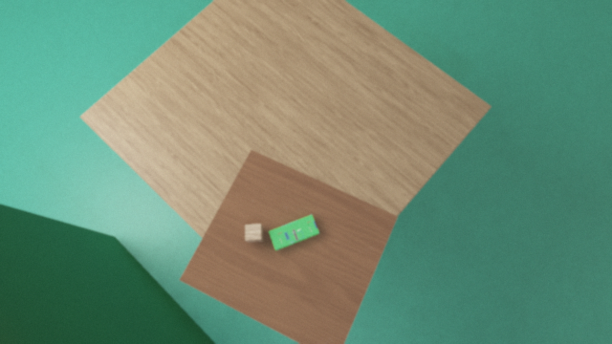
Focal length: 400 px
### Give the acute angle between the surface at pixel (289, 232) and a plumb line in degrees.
90

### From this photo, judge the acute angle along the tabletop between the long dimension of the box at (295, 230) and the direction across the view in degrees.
21

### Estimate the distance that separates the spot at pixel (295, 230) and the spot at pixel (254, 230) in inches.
4

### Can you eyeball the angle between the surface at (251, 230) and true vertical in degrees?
90

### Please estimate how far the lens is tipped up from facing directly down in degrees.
17

